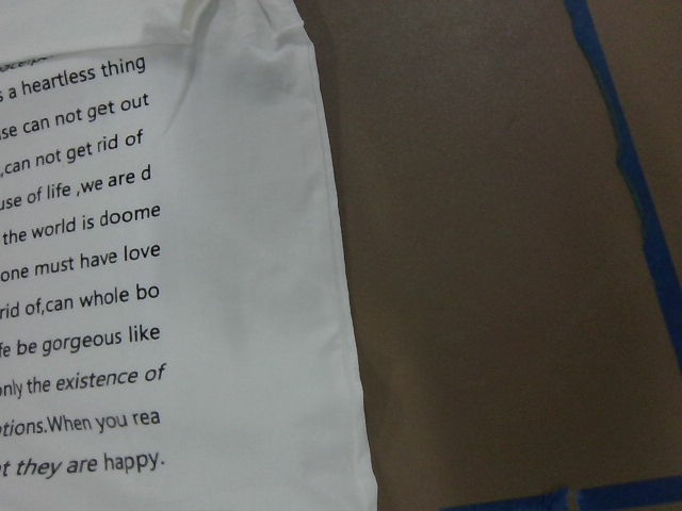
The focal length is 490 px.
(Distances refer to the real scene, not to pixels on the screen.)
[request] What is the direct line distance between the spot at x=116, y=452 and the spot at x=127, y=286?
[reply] Estimated: 87 mm.
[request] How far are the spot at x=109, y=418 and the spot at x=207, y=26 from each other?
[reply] The distance is about 221 mm.
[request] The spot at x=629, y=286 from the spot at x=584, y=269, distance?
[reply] About 19 mm, straight-line.
